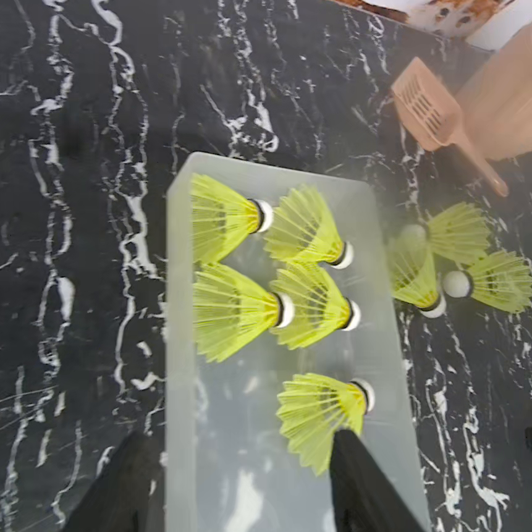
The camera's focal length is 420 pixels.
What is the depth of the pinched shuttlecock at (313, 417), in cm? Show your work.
Physical size: about 5.9 cm
Edge pixels: (288, 443), (346, 383)
Size in pixels = sqrt((346 - 288)^2 + (443 - 383)^2) = 83 px
Distance from the camera = focal length * physical size / size in pixels = 420 * 5.9 / 83 = 29.9 cm
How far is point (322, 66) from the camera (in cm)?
47.5
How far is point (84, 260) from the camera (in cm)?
29.3
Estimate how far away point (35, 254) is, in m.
0.28
